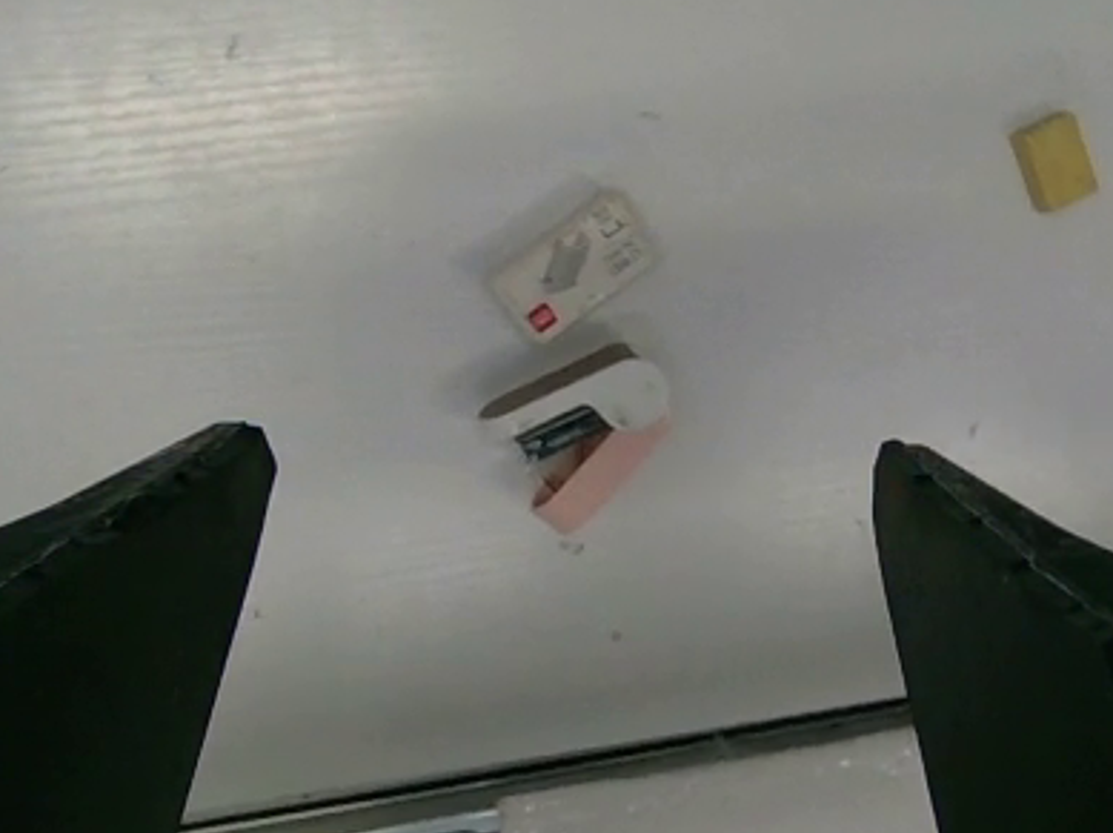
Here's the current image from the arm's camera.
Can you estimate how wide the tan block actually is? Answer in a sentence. I'd put it at 2.7 cm.
